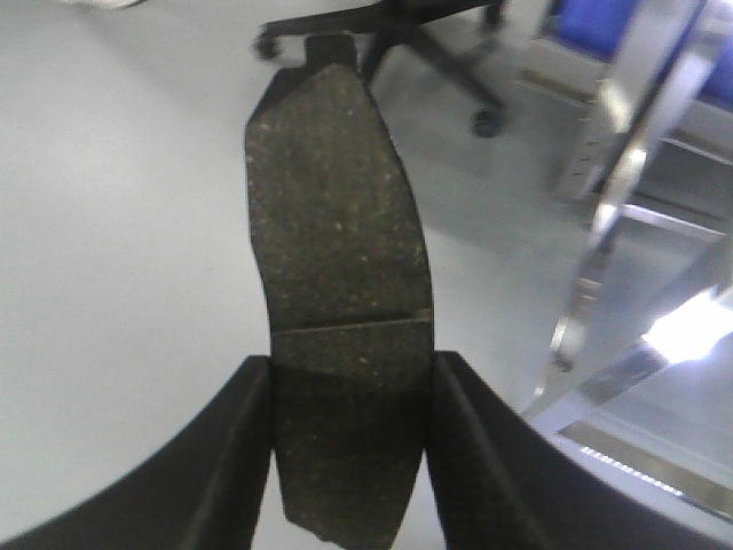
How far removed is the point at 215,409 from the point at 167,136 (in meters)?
1.34

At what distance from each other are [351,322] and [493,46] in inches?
57.04

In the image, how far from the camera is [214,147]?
4.317 ft

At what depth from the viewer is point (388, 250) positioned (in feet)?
0.36

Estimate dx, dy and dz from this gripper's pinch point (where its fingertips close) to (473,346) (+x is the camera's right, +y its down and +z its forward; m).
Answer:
(0.237, 0.157, 0.980)

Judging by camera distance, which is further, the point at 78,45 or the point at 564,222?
the point at 78,45

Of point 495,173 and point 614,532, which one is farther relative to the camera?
point 495,173

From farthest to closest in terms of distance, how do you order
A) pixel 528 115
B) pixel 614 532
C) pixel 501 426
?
pixel 528 115 > pixel 501 426 > pixel 614 532

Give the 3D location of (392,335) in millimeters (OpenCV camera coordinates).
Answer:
(8, 17, 113)

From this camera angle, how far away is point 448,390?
101mm

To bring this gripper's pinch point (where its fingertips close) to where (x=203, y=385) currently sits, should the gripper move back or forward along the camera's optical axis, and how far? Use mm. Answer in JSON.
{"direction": "forward", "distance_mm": 955}

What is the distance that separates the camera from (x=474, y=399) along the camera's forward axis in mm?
95

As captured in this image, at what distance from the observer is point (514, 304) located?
1121 mm

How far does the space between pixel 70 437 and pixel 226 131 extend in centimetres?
72.1

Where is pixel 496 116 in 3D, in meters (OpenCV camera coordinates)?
(0.327, -0.302, 1.279)

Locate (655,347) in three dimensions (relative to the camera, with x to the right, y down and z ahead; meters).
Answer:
(0.299, 0.096, 0.559)

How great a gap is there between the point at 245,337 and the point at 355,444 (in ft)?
3.38

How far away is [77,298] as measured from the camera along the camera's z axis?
3.810 feet

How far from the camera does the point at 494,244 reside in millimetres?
1192

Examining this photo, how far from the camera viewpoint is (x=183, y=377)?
1.08m

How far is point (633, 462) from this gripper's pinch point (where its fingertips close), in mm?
995

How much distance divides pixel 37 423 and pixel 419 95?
3.503ft

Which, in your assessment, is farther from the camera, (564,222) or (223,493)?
(564,222)

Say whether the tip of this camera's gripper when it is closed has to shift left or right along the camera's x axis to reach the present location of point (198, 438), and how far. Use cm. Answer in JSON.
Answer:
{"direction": "left", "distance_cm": 2.3}

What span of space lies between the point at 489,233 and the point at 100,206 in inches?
33.56

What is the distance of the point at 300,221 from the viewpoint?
10.9cm

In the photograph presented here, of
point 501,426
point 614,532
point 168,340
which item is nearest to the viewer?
point 614,532
